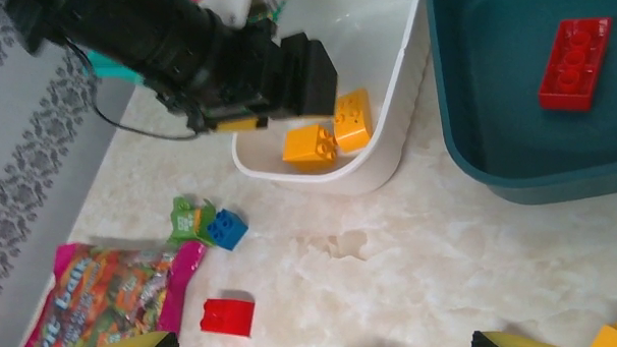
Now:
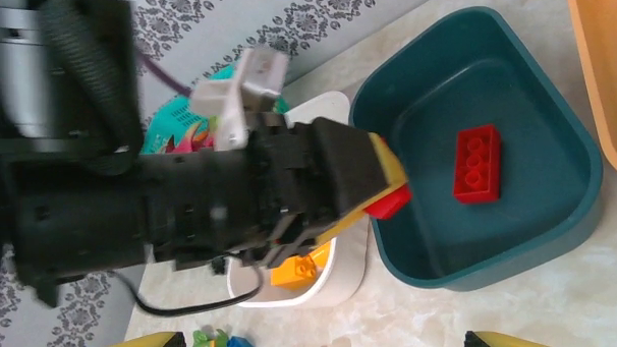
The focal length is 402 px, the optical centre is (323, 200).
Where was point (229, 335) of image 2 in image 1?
[218, 207]
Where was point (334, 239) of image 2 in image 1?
[384, 115]
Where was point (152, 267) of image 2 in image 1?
[128, 122]
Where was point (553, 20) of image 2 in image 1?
out of view
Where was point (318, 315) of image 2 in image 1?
[330, 203]
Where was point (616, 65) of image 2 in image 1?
out of view
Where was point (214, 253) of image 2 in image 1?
moved
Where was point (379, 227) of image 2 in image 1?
[451, 108]
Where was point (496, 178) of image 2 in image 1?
[595, 84]
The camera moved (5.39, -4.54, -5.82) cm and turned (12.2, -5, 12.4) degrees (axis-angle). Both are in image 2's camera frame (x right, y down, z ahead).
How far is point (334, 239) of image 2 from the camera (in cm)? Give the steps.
In image 1: (384, 115)
Lens distortion: small
Corrected for the turn = (384, 115) rotated by (-12.2, 5, -12.4) degrees = (408, 186)
Parallax in x = 408 − 334 = 74 px
Pixels from centre = 408 − 323 = 85 px
Depth = (focal length × move right − pixels from centre × move ahead) ÷ parallax = (402 × 5.39 − 85 × (-5.82)) ÷ 74 = (2166.78 − (-494.7)) ÷ 74 = 2661.48 ÷ 74 = 36.0 cm
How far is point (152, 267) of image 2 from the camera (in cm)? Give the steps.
In image 1: (128, 122)
Lens distortion: small
Corrected for the turn = (128, 122) rotated by (-12.2, 5, -12.4) degrees = (168, 247)
Parallax in y = 247 − 267 = -20 px
Pixels from centre = 247 − 200 = 47 px
Depth = (focal length × move down − pixels from centre × move ahead) ÷ parallax = (402 × (-4.54) − 47 × (-5.82)) ÷ (-20) = (-1825.08 − (-273.54)) ÷ (-20) = -1551.54 ÷ (-20) = 77.6 cm
